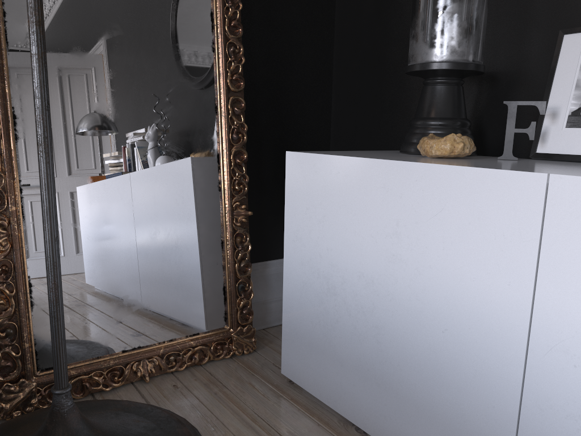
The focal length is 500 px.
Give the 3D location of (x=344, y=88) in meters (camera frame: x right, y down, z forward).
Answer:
(0.26, -0.67, 2.44)

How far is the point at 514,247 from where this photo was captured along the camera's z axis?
1100 mm

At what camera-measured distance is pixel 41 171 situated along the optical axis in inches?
46.7

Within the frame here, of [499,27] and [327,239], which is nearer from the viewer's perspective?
[327,239]

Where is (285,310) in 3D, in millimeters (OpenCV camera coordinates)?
(-20, 305, 1856)

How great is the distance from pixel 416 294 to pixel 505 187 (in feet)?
1.25

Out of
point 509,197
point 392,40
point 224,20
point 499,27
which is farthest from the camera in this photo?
point 392,40

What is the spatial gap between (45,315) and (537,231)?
153 cm

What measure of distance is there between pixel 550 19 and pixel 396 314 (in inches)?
42.8

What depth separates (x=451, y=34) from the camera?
1.62 meters

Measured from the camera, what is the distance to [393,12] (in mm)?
2146

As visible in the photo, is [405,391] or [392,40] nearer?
[405,391]

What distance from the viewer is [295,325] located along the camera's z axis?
5.93 feet

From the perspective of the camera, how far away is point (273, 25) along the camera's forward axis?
2.25 metres

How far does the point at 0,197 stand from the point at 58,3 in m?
0.66

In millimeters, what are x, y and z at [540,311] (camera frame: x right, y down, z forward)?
(529, 178, 1066)

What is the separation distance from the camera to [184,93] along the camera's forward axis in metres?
1.93

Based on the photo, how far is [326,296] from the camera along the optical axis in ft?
5.41

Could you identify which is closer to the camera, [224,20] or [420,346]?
[420,346]

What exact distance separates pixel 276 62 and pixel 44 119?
133 cm

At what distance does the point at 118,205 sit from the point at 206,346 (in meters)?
0.68

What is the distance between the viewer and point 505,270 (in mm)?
1123

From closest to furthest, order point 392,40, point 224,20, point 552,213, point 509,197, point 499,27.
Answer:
point 552,213 → point 509,197 → point 499,27 → point 224,20 → point 392,40
